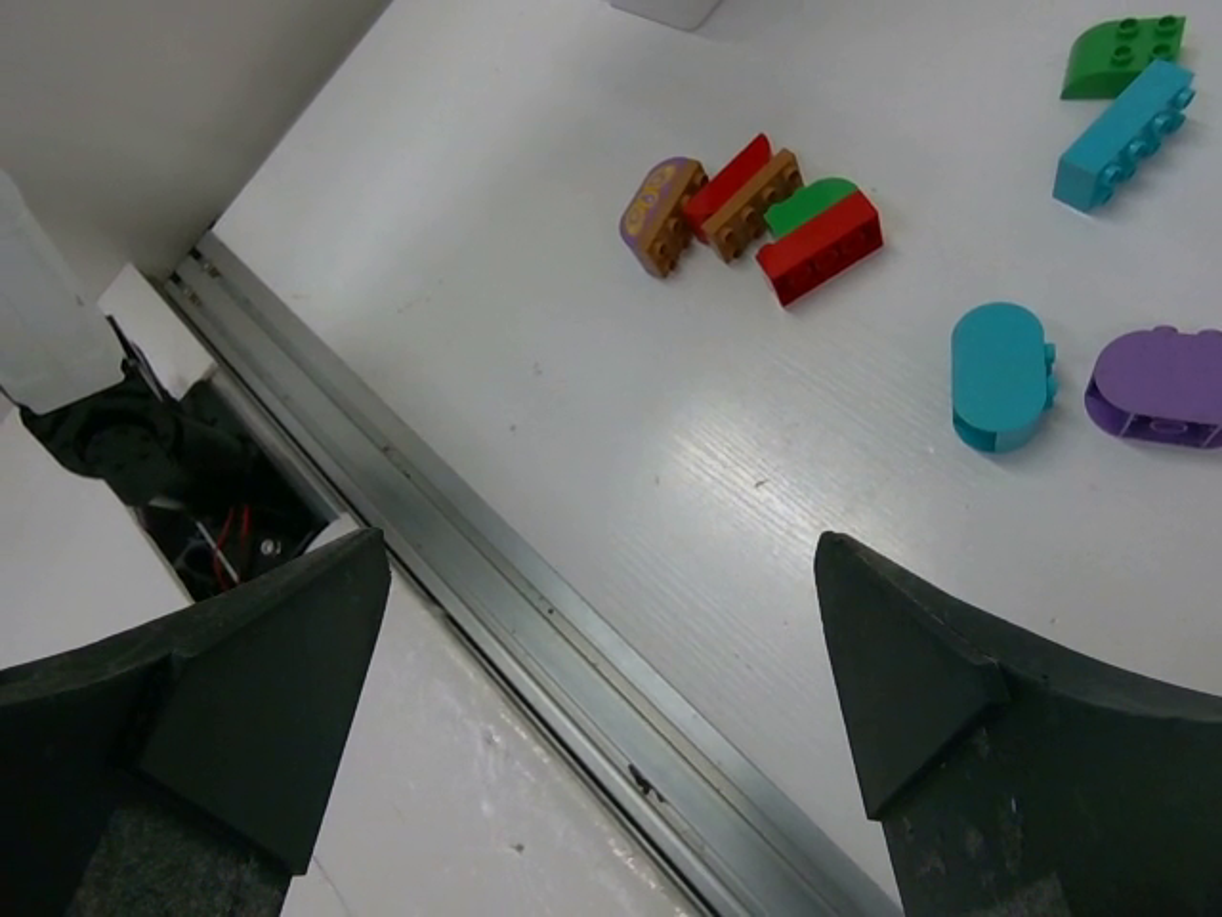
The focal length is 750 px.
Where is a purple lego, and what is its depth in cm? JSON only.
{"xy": [1156, 383], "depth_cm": 30.6}
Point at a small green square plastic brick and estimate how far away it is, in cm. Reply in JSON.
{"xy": [1117, 48], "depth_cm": 36.6}
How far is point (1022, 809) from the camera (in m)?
0.070
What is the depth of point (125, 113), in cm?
61.8
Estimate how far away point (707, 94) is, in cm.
48.8
